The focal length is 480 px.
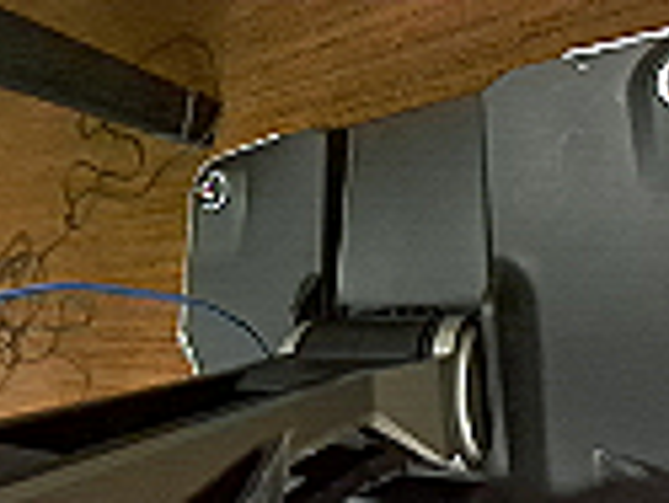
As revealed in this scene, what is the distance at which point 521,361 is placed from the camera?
0.40 m

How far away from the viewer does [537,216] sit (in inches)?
16.43

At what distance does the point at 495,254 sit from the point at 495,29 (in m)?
0.42

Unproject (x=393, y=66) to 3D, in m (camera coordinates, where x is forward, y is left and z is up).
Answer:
(0.784, -0.097, 0.302)

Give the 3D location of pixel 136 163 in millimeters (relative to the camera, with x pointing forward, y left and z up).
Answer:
(1140, 450, 202)

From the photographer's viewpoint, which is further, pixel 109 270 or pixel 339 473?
pixel 109 270

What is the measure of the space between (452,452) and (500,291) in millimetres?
147

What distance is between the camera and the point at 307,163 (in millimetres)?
580

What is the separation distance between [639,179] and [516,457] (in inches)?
9.89

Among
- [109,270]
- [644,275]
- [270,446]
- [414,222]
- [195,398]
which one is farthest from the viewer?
[109,270]

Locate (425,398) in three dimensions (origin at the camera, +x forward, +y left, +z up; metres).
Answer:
(0.327, -0.062, -0.101)

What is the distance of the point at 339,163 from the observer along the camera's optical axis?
588mm

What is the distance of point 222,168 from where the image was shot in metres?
0.66

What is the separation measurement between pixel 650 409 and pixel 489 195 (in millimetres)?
219

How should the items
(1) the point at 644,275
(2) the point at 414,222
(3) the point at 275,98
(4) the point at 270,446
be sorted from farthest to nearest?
(3) the point at 275,98
(2) the point at 414,222
(1) the point at 644,275
(4) the point at 270,446

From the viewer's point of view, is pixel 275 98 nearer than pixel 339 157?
No

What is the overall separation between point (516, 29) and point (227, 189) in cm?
46.0

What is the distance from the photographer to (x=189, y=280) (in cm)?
67.1

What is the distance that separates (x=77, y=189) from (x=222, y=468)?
4.028ft

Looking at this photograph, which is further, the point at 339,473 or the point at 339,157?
the point at 339,157

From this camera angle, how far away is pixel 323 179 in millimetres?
565

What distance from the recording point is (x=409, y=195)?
537 millimetres

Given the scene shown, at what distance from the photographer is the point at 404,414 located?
310 millimetres
